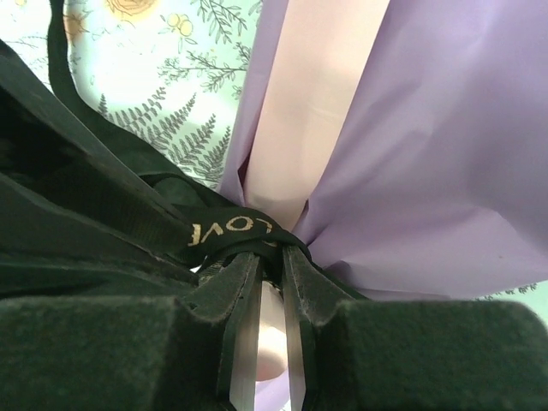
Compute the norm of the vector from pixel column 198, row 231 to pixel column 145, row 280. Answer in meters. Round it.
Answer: 0.05 meters
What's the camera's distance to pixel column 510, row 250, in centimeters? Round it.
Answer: 12 centimeters
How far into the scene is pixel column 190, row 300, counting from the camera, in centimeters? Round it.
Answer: 8 centimeters
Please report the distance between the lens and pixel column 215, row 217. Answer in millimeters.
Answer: 137 millimeters
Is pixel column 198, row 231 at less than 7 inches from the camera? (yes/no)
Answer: yes
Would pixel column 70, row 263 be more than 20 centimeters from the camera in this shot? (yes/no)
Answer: no
